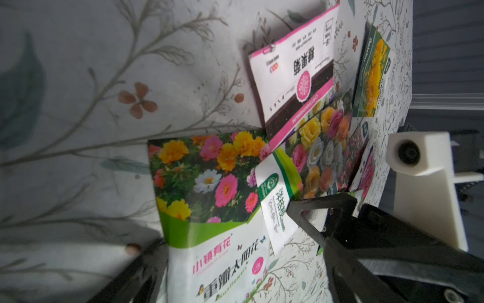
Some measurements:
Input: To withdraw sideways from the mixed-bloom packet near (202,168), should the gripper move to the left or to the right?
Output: right
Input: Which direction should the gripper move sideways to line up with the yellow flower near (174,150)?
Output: left
